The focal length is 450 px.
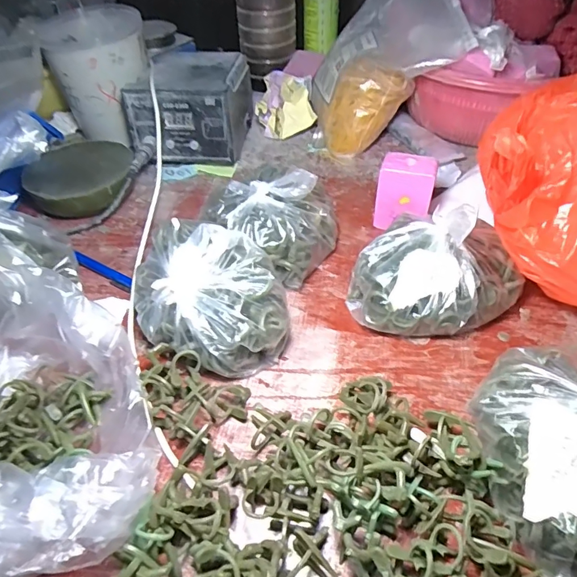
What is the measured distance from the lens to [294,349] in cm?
35.7

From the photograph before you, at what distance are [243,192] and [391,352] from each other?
7.31 inches

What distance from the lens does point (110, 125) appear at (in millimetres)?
536

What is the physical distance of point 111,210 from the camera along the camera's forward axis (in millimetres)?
460

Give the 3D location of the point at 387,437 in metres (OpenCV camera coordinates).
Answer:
(0.063, 0.095, 0.288)

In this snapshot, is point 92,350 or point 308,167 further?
point 308,167

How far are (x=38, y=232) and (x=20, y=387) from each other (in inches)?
5.66

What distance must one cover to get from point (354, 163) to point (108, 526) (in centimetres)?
43.7

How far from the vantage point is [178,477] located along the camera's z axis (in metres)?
0.269

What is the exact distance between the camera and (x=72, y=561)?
0.745ft

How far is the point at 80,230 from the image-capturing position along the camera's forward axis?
455 mm

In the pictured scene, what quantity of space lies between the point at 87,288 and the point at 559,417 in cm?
37.5

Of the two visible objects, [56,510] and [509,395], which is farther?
[509,395]

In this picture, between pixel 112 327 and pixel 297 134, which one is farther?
pixel 297 134

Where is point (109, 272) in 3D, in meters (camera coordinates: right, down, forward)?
(-0.165, -0.015, 0.419)

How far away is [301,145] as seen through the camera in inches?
22.20

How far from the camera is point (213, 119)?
485 millimetres

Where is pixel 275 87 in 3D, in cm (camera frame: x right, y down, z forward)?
(-1.6, -25.1, 56.4)

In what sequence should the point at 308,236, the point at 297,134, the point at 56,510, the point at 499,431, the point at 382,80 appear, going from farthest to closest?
the point at 297,134
the point at 382,80
the point at 308,236
the point at 499,431
the point at 56,510

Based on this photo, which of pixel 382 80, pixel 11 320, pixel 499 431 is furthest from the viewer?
pixel 382 80

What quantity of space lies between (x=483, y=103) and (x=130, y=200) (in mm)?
388

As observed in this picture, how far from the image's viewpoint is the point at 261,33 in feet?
2.018

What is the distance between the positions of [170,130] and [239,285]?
26.0cm
